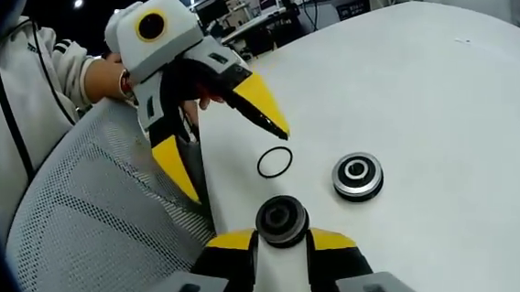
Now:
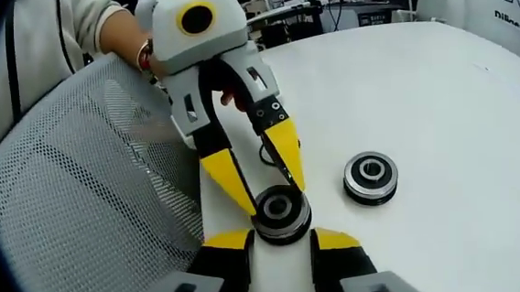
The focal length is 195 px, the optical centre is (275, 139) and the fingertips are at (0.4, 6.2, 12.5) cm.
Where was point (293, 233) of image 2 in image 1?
[292, 238]
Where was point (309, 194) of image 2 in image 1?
[305, 199]
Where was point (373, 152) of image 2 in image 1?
[356, 153]
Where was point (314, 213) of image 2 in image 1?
[310, 217]
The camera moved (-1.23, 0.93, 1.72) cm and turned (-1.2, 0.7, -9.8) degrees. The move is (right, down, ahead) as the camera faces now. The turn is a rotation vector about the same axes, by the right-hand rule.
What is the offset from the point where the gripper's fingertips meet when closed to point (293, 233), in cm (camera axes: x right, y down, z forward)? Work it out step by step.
Match in image 1: (292, 238)
Lens distortion: small
Without the rotation = (292, 238) rotated by (1.2, -0.7, 9.8) degrees = (273, 234)
Disparity in x = 273 − 293 = -20 px
Pixels from centre = 273 − 275 = -2 px
Depth = (focal length × move right − pixels from centre × move ahead) / disparity = (195 × (-1.23) − (-2) × 1.72) / (-20) = (-239.85 − (-3.44)) / (-20) = -236.41 / (-20) = 11.8 cm
Right of the camera ≈ 1.2 cm
Down from the camera ≈ 6.2 cm
From the fingertips = (right, down, depth) − fingertips = (1.2, 6.2, 11.8) − (0.4, 6.2, 12.5) = (0.8, 0.0, -0.7) cm
Between the fingers? yes
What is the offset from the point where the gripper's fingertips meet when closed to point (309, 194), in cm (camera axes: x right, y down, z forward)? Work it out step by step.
Match in image 1: (305, 199)
Lens distortion: small
Without the rotation = (305, 199) rotated by (1.2, -0.7, 9.8) degrees = (292, 198)
Disparity in x = 292 − 309 = -17 px
Pixels from centre = 292 − 275 = 17 px
Depth = (focal length × move right − pixels from centre × move ahead) / disparity = (195 × (-1.23) − 17 × 1.72) / (-17) = (-239.85 − 29.24) / (-17) = -269.09 / (-17) = 15.8 cm
Right of the camera ≈ 2.9 cm
Down from the camera ≈ 4.6 cm
From the fingertips = (right, down, depth) − fingertips = (2.9, 4.6, 15.8) − (0.4, 6.2, 12.5) = (2.5, -1.6, 3.3) cm
Between the fingers? no
